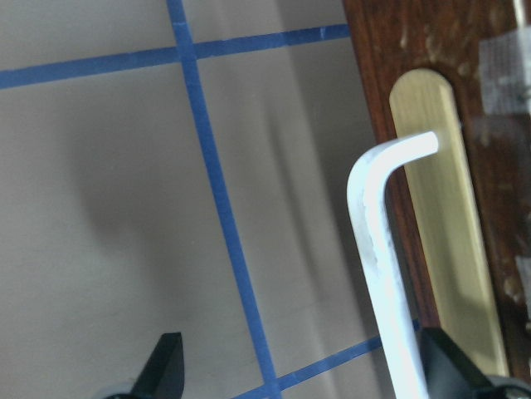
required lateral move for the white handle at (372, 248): Right.
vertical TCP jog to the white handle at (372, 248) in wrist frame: Up by 4.5 centimeters.
